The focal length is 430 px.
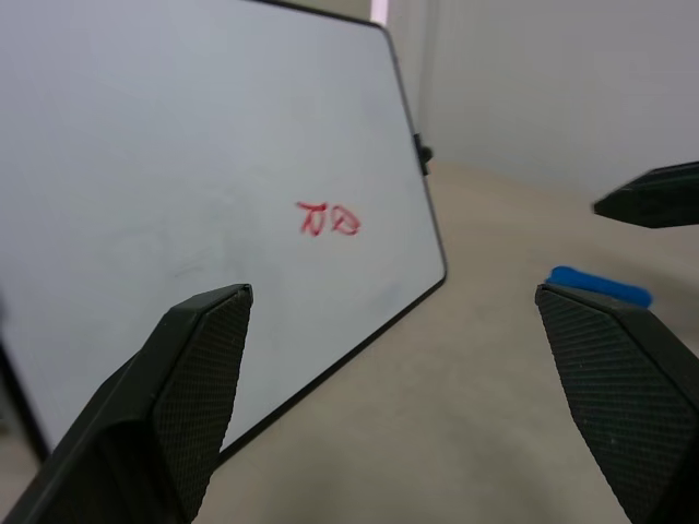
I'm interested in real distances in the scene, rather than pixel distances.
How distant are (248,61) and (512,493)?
235mm

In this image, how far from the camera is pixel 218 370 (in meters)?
0.081

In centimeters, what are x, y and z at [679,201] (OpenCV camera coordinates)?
(17.2, -3.2, 22.1)

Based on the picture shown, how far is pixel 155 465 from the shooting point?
0.199ft

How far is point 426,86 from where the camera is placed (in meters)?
0.827

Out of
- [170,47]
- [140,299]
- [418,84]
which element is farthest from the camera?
[418,84]

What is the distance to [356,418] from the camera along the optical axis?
0.703 ft

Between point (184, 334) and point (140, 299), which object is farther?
point (140, 299)

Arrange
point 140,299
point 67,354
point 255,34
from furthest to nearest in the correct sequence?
point 255,34 → point 140,299 → point 67,354

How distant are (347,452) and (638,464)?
0.480ft

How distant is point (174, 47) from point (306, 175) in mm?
88

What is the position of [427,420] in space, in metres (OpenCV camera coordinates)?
(0.039, 0.079, 0.216)

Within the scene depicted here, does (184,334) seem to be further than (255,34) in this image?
No

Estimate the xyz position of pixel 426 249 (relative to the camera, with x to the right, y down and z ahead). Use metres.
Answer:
(0.060, -0.011, 0.337)

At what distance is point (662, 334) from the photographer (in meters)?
0.070

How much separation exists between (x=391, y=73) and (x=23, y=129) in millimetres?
253

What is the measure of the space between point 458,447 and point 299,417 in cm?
7.7

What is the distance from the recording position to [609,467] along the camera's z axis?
7.4cm

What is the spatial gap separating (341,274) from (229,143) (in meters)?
0.097

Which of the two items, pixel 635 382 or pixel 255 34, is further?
pixel 255 34

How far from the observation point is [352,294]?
0.261m

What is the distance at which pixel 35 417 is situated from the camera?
0.437ft

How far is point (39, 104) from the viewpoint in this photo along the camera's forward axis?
5.63 inches
